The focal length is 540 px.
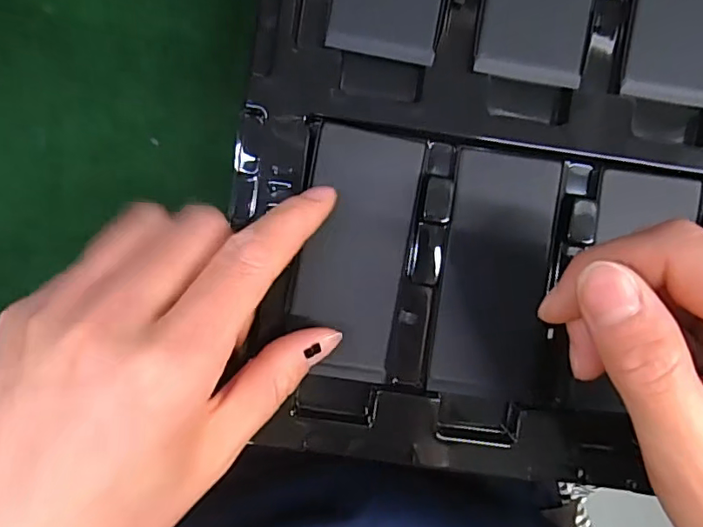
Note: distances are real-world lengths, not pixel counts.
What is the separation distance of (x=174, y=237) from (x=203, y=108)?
0.118 metres

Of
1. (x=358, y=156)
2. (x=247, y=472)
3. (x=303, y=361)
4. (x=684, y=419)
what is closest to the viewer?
(x=684, y=419)

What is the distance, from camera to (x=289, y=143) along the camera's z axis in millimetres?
212

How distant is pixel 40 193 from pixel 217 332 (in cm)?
16.3

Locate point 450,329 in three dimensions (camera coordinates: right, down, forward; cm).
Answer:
(4.0, 2.7, 22.4)

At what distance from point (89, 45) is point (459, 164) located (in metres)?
0.188

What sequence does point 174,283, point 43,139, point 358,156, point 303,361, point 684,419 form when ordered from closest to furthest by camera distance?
point 684,419 < point 174,283 < point 303,361 < point 358,156 < point 43,139

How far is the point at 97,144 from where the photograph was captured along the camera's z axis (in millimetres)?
266

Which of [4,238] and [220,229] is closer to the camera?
[220,229]

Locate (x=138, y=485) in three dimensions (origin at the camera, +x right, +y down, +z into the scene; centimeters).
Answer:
(-6.1, 6.4, 15.9)

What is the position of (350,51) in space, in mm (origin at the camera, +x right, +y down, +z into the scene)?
(-1, -83, 212)

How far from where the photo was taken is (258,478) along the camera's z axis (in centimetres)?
29.2

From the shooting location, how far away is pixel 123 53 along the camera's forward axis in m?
0.263

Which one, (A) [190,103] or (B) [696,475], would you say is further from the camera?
(A) [190,103]

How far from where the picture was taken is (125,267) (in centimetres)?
16.8

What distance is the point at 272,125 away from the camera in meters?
0.211

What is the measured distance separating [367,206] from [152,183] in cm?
11.9

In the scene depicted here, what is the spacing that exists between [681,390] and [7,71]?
0.303 meters

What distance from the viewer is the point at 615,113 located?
0.218 m

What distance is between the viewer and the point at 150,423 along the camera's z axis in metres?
0.151

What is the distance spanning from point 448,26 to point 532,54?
35 mm

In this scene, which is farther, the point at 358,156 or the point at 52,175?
the point at 52,175

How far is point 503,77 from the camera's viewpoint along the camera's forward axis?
0.215 meters
